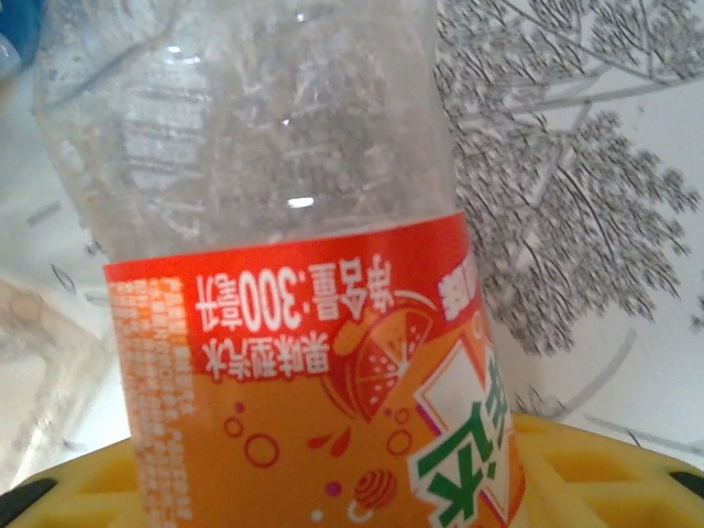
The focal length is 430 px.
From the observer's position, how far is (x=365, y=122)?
102 mm

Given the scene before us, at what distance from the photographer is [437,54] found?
0.102 meters

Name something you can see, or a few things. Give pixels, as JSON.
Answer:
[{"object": "orange-labelled clear bottle", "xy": [297, 363]}]

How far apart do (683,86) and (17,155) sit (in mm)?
162

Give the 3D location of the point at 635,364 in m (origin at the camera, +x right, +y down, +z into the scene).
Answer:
(0.064, 0.023, 0.097)

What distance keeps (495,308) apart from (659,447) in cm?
4.8

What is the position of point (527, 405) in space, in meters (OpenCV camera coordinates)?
(0.039, 0.032, 0.098)

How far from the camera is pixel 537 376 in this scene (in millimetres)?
98

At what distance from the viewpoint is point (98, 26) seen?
10.6 cm

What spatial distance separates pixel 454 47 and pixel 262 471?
0.099 meters

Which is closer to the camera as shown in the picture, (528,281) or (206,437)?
(206,437)

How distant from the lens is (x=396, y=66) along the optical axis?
0.102 metres

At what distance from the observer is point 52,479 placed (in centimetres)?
6.3

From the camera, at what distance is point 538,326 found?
0.099 meters

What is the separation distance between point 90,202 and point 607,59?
129 millimetres

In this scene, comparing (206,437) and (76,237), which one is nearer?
(206,437)

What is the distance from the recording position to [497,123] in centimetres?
10.1
